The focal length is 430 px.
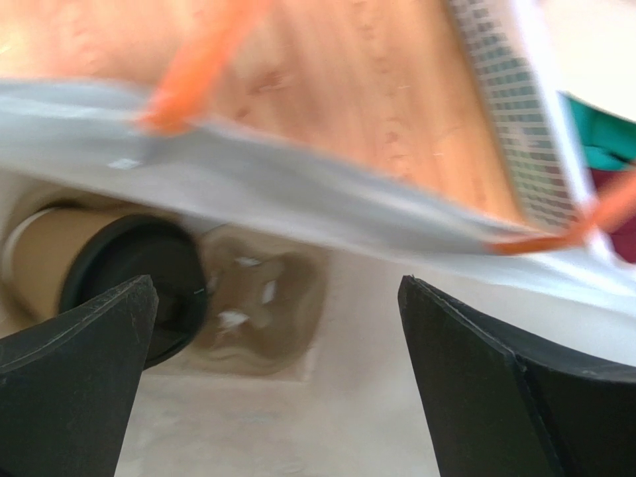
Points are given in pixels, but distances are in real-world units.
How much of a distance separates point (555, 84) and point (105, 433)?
0.312 meters

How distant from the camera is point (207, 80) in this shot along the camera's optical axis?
30.8 cm

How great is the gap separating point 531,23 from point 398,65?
4.29 inches

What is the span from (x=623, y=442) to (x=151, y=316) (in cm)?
12.6

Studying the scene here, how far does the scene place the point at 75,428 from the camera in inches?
3.46

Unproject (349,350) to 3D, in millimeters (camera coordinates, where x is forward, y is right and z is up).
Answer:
(269, 19, -69)

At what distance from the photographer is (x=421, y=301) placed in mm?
130

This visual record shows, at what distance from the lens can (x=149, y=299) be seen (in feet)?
0.450

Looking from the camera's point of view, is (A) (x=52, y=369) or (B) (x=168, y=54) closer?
(A) (x=52, y=369)

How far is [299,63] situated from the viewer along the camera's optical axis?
33.1 cm

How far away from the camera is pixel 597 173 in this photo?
30.0 cm

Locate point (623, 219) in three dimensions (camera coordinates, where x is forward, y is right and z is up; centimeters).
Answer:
(31.5, 21.1, 1.3)

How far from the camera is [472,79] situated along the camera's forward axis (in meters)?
0.386

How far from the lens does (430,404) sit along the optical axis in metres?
0.124

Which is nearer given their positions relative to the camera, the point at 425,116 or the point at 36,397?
the point at 36,397

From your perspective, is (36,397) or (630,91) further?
(630,91)

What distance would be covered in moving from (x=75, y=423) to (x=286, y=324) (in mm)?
175
